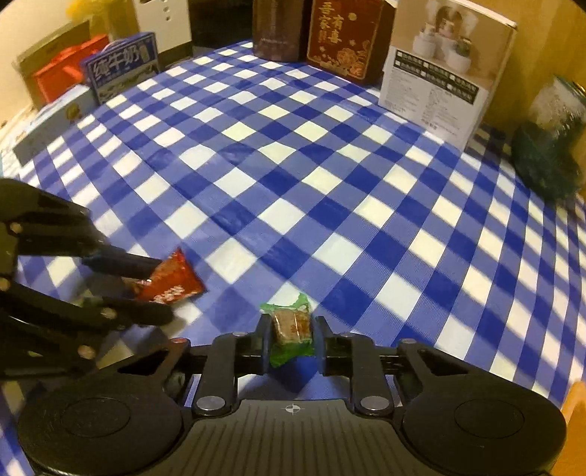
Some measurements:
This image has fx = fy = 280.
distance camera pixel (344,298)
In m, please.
0.182 meters

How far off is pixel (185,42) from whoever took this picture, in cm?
108.3 centimeters

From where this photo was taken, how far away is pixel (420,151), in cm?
28.5 centimeters

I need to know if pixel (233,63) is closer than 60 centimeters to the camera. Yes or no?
Yes

